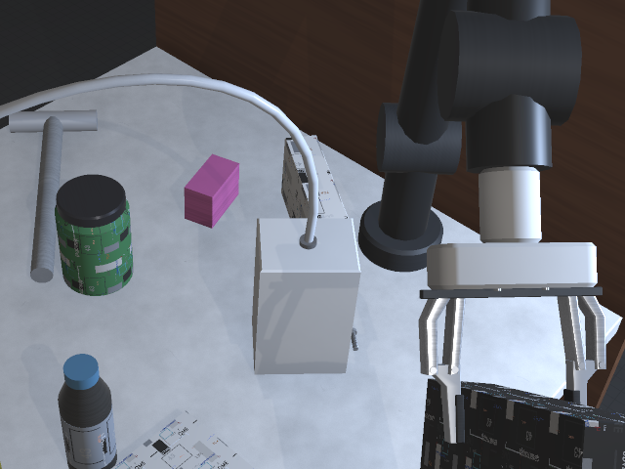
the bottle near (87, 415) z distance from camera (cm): 91.4
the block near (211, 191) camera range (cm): 121.5
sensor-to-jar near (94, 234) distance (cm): 107.8
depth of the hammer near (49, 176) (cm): 125.0
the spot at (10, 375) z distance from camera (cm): 106.2
